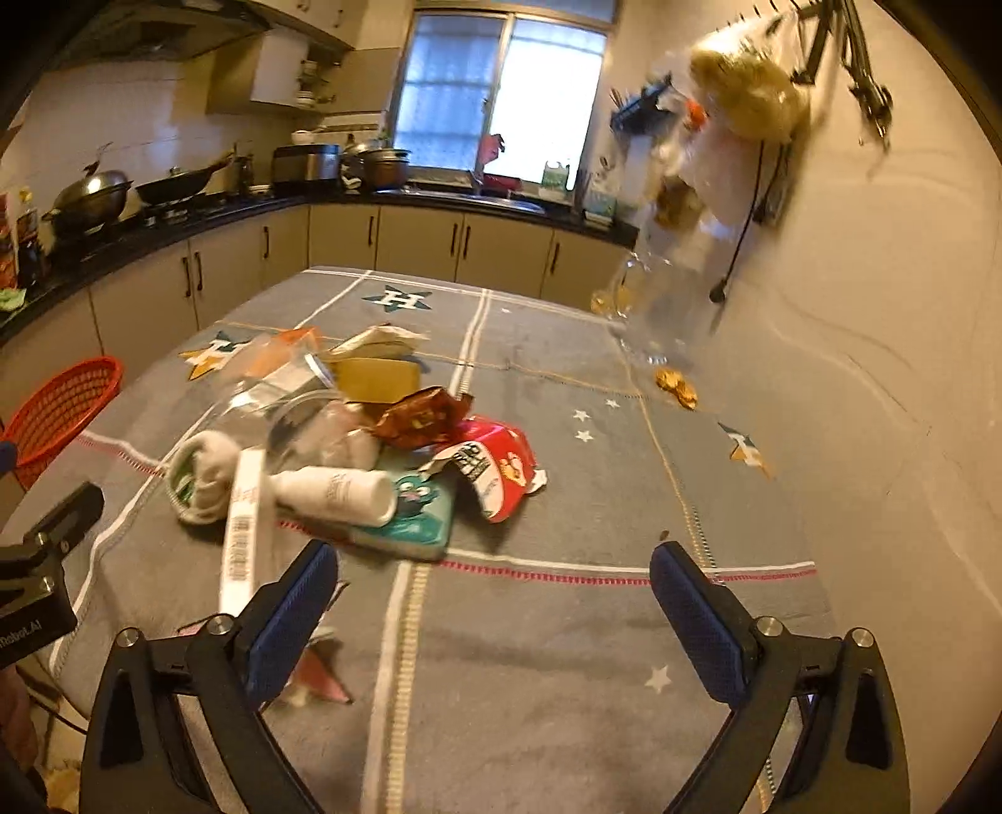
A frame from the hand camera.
Physically, the brown wrapper at (423,419) is about sixty-four millimetres in length.
The estimated width of the brown wrapper at (423,419) is thirty-four millimetres.
The distance from the camera to the brown wrapper at (423,419) is two hundred thirty-six millimetres.
